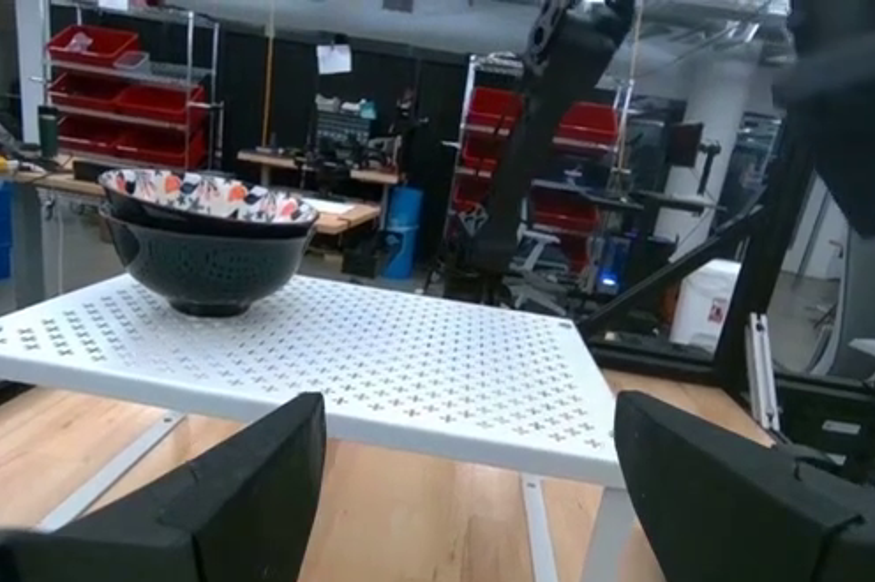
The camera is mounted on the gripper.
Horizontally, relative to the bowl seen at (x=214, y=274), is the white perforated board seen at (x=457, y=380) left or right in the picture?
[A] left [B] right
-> B
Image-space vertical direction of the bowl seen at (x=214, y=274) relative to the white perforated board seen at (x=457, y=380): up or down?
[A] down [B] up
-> B
